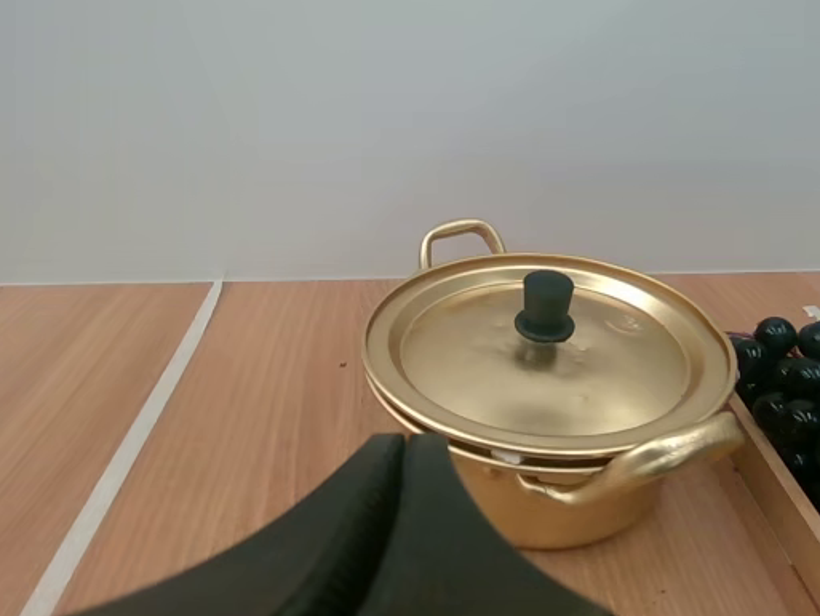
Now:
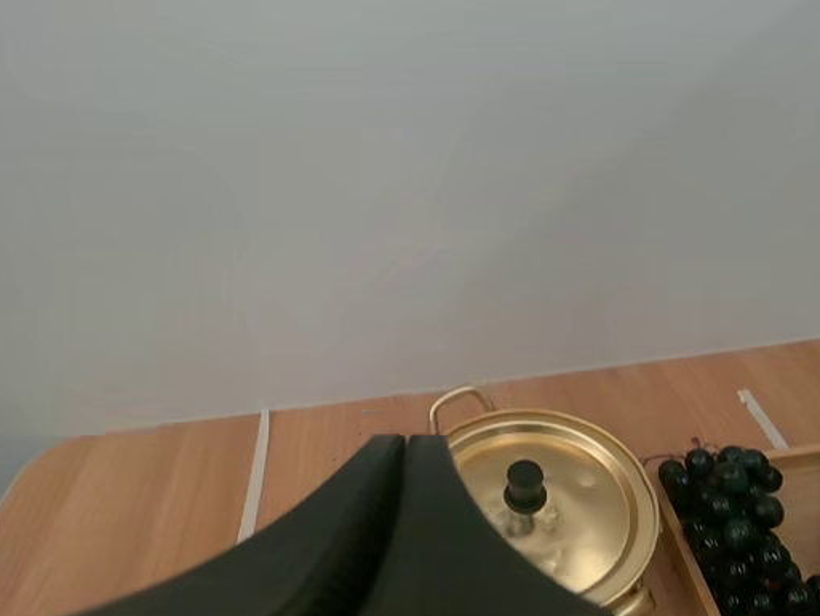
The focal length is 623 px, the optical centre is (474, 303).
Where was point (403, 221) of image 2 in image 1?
[414, 24]
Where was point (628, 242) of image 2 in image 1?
[685, 96]
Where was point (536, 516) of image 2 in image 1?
[559, 346]
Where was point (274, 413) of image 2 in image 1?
[229, 284]
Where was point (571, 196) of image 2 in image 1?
[623, 18]
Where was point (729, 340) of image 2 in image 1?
[790, 256]
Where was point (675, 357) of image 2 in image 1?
[723, 272]
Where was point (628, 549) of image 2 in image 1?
[692, 392]
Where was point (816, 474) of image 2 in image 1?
out of view
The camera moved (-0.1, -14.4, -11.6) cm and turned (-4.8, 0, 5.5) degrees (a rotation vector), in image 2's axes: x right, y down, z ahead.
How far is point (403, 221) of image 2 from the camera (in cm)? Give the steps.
In image 1: (414, 24)
Lens distortion: small
With the camera's turn undone = (414, 24) rotated by (4.8, 0, -5.5) degrees = (381, -34)
Parallax in y = -34 − 221 = -255 px
Pixels from centre = -34 − 303 = -337 px
Depth = (focal length × move down − pixels from centre × move ahead) ÷ parallax = (623 × (-14.4) − (-337) × (-11.6)) ÷ (-255) = (-8971.2 − 3909.2) ÷ (-255) = -12880.4 ÷ (-255) = 50.5 cm
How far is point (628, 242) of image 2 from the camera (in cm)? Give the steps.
In image 1: (685, 96)
Lens distortion: small
With the camera's turn undone = (685, 96) rotated by (4.8, 0, -5.5) degrees = (668, 16)
Parallax in y = 16 − 242 = -226 px
Pixels from centre = 16 − 303 = -287 px
Depth = (focal length × move down − pixels from centre × move ahead) ÷ parallax = (623 × (-14.4) − (-287) × (-11.6)) ÷ (-226) = (-8971.2 − 3329.2) ÷ (-226) = -12300.4 ÷ (-226) = 54.4 cm
